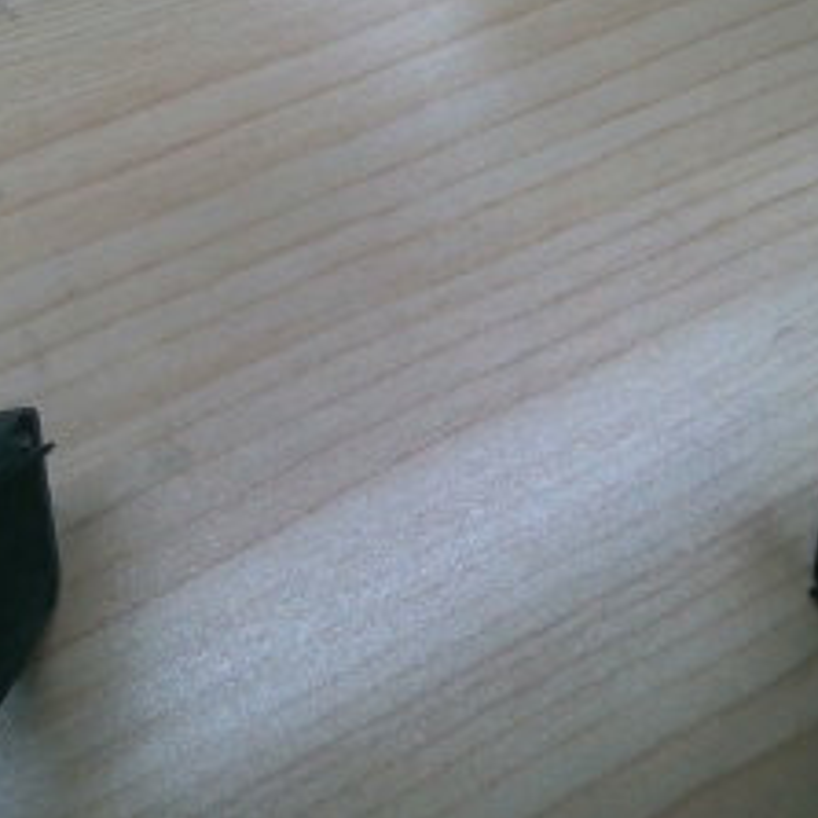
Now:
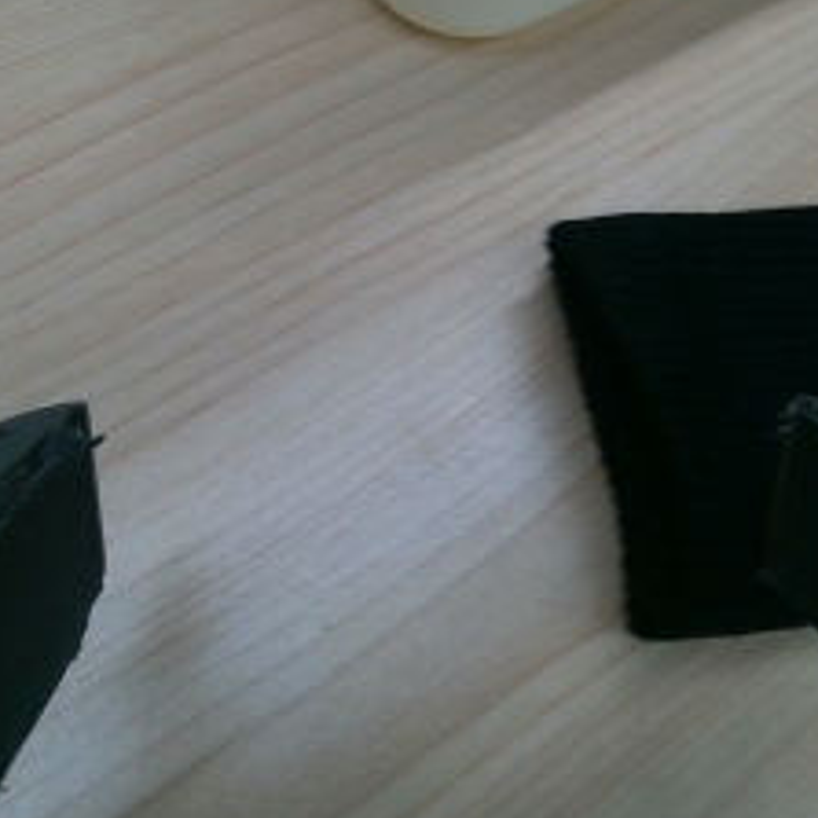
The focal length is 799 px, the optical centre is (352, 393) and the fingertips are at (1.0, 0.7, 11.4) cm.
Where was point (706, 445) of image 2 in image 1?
out of view
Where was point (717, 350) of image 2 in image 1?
out of view
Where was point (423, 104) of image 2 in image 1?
out of view
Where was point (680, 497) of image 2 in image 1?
out of view
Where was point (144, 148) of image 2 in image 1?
[513, 51]
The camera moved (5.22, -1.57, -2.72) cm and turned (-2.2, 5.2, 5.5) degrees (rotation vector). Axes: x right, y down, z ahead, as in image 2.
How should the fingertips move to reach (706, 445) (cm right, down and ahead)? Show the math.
Same point in image 1: out of view, so can't triangulate
Depth by eye ≈ 13.3 cm
Right of the camera = (x - centre x) × depth / focal length = (706 - 352) × 13.3 / 799 = 5.9 cm
Down from the camera = (y - centre y) × depth / focal length = (445 - 393) × 13.3 / 799 = 0.9 cm
From the fingertips = (right, down, depth) - fingertips = (5.9, 0.9, 13.3) - (1.0, 0.7, 11.4) = (4.9, 0.2, 1.9) cm
Between the fingers? no
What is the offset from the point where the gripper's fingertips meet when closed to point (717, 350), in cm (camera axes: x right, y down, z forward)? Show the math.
Same point in image 1: out of view, so can't triangulate
Depth by eye ≈ 14.2 cm
Right of the camera = (x - centre x) × depth / focal length = (717 - 352) × 14.2 / 799 = 6.5 cm
Down from the camera = (y - centre y) × depth / focal length = (350 - 393) × 14.2 / 799 = -0.8 cm
From the fingertips = (right, down, depth) - fingertips = (6.5, -0.8, 14.2) - (1.0, 0.7, 11.4) = (5.5, -1.5, 2.8) cm
Between the fingers? no
